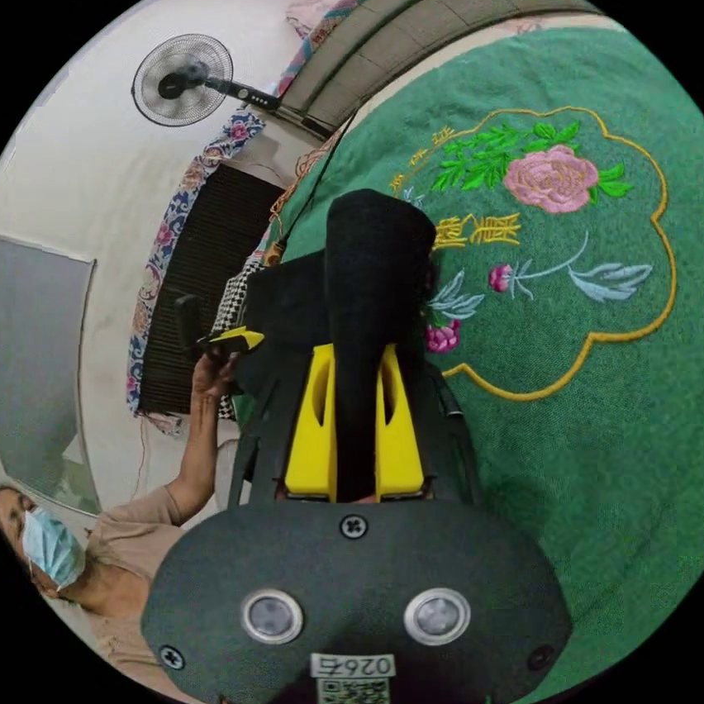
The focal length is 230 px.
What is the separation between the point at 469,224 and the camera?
138 mm

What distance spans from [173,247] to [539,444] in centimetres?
129.7

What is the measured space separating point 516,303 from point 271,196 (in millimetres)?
1269

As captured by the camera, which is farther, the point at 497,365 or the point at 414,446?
the point at 497,365

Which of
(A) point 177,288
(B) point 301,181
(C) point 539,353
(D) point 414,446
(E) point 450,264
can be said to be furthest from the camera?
(A) point 177,288

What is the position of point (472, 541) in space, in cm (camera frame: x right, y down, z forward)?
(2.7, 4.4, 3.8)

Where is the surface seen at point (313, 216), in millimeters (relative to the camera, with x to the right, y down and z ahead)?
(-87, -296, 455)

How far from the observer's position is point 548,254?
0.298ft

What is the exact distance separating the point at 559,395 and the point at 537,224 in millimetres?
98

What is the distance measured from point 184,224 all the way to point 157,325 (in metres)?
0.490

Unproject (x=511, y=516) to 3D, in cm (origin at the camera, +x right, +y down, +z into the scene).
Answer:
(8.1, 8.6, 8.3)

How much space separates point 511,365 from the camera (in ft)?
0.344

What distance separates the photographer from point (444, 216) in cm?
15.7

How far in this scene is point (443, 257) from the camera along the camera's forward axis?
0.509ft

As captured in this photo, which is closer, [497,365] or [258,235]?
[497,365]

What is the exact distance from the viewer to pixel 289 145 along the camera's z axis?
103.3 cm

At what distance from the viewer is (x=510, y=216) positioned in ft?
0.367

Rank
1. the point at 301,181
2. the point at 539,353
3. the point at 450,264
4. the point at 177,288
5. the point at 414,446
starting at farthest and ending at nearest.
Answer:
the point at 177,288 → the point at 301,181 → the point at 450,264 → the point at 539,353 → the point at 414,446

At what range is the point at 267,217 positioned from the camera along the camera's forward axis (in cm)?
100.8

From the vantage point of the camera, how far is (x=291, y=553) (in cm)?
3.9

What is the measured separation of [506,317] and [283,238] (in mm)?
627

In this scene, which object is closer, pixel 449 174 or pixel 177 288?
pixel 449 174

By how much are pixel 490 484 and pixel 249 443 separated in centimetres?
11.9
